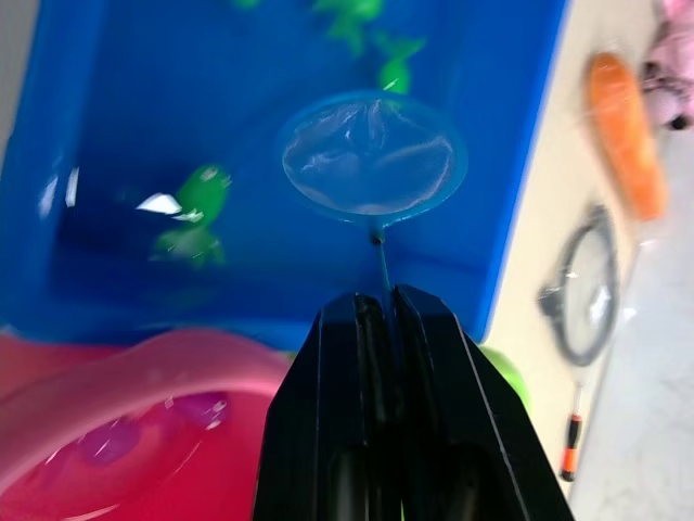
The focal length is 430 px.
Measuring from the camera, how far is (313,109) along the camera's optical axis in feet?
0.588

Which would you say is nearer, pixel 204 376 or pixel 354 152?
pixel 204 376

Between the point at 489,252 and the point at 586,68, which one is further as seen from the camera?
the point at 586,68

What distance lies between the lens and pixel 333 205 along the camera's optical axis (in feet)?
0.527

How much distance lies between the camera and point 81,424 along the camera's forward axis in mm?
85

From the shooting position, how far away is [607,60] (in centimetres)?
39.5

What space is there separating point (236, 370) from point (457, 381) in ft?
0.219

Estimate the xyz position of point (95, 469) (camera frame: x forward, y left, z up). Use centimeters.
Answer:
(14.6, 8.8, -7.4)

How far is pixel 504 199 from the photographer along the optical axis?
7.98 inches

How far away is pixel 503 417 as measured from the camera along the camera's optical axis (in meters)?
0.060

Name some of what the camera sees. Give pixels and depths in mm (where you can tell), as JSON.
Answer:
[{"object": "net", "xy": [371, 157]}, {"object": "pink bucket", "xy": [164, 370], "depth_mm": 95}]

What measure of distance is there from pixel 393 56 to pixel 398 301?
0.161 metres

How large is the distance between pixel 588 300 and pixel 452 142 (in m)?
0.395

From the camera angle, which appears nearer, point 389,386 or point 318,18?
point 389,386

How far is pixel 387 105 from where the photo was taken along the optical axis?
0.178 meters

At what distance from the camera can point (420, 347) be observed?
0.223ft

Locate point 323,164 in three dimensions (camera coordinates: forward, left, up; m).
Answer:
(0.170, 0.009, 0.037)

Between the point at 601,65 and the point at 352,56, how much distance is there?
1.058ft
